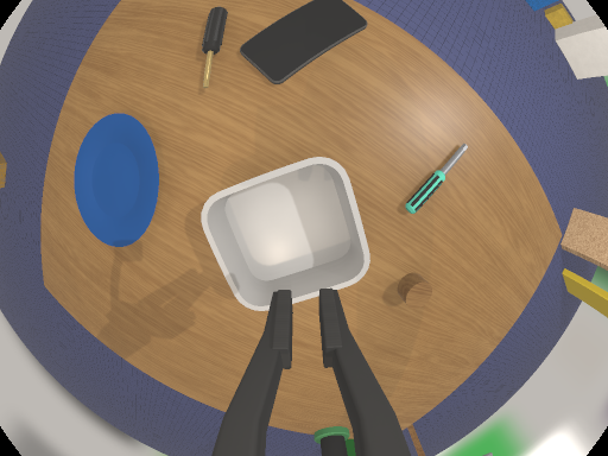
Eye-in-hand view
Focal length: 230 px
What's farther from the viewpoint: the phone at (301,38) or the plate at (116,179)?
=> The plate.
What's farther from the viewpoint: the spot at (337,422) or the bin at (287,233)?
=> The spot at (337,422).
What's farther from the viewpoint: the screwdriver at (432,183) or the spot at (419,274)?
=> The spot at (419,274).
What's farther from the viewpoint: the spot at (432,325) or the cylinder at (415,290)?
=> The spot at (432,325).
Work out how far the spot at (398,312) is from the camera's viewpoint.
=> Approximately 304 mm.
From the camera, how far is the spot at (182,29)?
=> Approximately 189 mm.
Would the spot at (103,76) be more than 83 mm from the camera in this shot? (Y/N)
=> Y.
